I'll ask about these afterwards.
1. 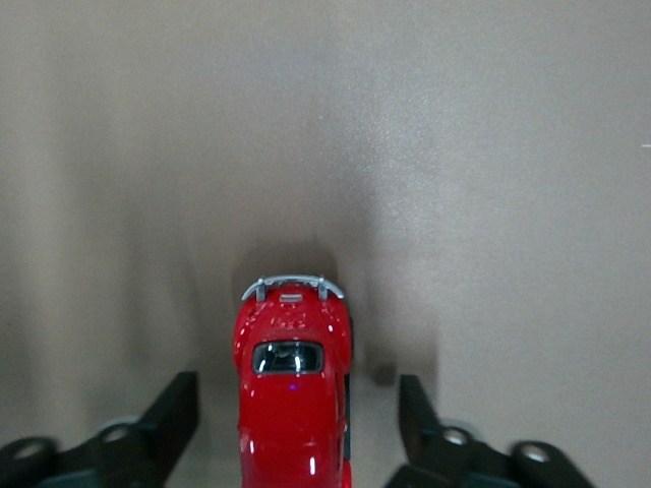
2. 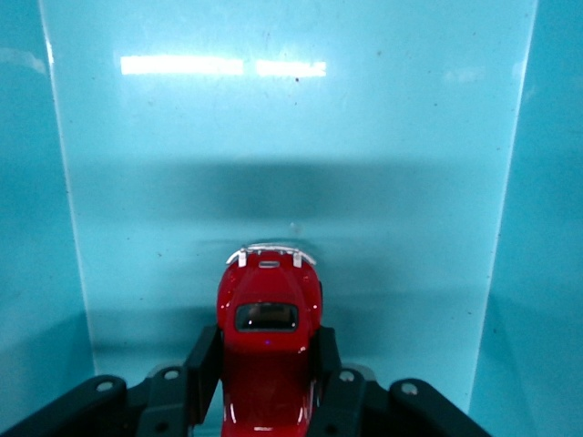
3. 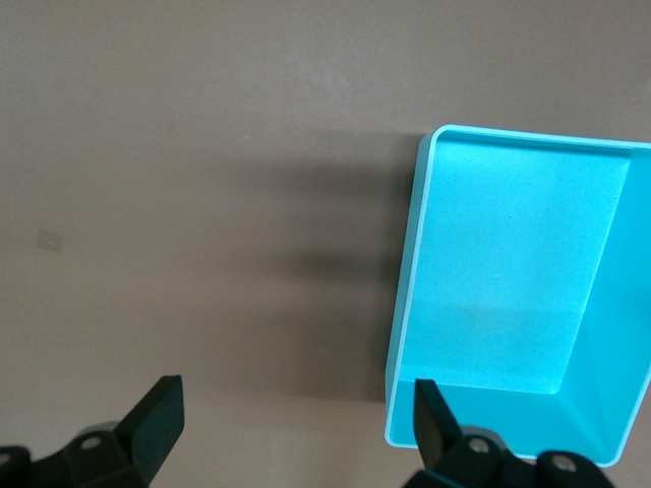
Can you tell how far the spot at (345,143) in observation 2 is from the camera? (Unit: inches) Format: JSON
{"estimate_in": 6.7}
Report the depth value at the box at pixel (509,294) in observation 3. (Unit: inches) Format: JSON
{"estimate_in": 17.9}
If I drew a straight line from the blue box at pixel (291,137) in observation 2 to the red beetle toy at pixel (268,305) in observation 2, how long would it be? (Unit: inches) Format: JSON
{"estimate_in": 3.1}
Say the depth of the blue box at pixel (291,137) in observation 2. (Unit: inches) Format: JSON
{"estimate_in": 6.6}
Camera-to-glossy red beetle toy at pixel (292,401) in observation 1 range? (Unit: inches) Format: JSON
{"estimate_in": 4.8}
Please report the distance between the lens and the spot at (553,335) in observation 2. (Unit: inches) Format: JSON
{"estimate_in": 6.1}
